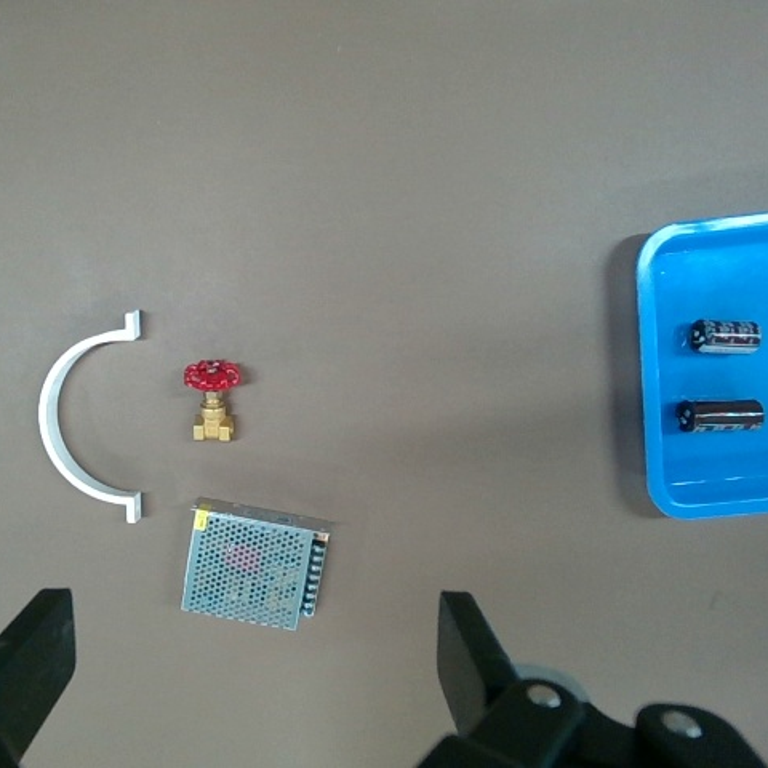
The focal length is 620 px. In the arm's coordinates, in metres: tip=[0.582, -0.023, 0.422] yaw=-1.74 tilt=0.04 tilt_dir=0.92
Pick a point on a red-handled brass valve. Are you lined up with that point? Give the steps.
Red-handled brass valve: pixel (210, 376)
Spot straight below the gripper: (302, 425)
Offset right in the image ≈ -0.080 m
Offset up in the image ≈ 0.049 m
Image right, in the arm's axes = (cos(yaw), sin(yaw)) = (cos(-1.74), sin(-1.74)) = (-0.168, -0.986)
Image up, in the arm's axes = (-sin(yaw), cos(yaw)) = (0.986, -0.168)
Move = offset right × image right + offset up × image up = -0.080 × (-0.168, -0.986) + 0.049 × (0.986, -0.168) = (0.062, 0.071) m
Target = tip + move = (0.582, -0.023) + (0.062, 0.071) = (0.644, 0.048) m
Length of the move = √(0.062² + 0.071²) = 0.094 m
Lined up (within 0.02 m)? 0.094 ≥ 0.02, so no
